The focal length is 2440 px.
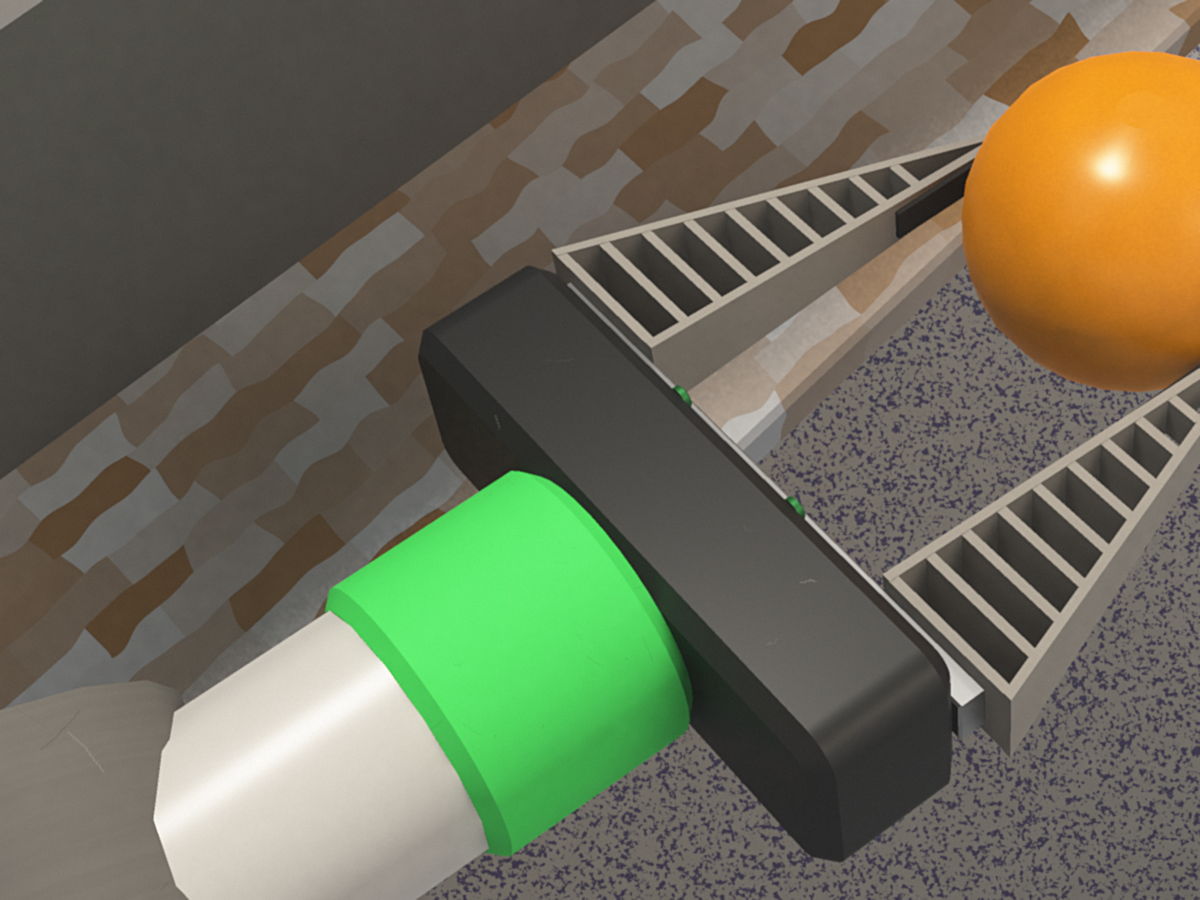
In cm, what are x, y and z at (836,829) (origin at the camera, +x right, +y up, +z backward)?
(4.1, -6.6, -42.1)

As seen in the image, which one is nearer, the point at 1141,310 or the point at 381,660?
the point at 381,660

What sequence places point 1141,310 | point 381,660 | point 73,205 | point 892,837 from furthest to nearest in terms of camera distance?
point 892,837 → point 73,205 → point 1141,310 → point 381,660

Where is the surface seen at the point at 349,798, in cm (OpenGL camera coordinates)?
(-4.2, -5.9, -41.1)

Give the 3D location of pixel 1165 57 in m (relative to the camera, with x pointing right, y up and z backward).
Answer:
(0.110, 0.076, -0.473)

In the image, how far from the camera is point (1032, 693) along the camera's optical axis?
0.427m

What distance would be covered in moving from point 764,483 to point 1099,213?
82 millimetres

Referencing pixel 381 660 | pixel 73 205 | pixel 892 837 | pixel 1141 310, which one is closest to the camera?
pixel 381 660

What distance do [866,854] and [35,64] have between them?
86.0cm

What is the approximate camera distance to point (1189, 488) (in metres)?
1.286

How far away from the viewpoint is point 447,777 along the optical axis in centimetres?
41.6

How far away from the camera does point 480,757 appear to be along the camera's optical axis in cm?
41.5

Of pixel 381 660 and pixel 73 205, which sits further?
pixel 73 205

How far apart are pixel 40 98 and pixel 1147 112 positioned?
8.16 inches

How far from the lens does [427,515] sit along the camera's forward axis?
578mm

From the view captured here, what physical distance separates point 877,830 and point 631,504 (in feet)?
0.237

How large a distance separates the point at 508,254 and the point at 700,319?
5.10 inches

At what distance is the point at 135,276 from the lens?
0.542m

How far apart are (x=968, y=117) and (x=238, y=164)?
7.45 inches

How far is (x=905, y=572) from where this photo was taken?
0.436 metres

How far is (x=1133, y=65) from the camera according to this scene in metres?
0.469

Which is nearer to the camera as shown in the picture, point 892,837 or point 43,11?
point 43,11

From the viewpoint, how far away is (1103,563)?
434mm
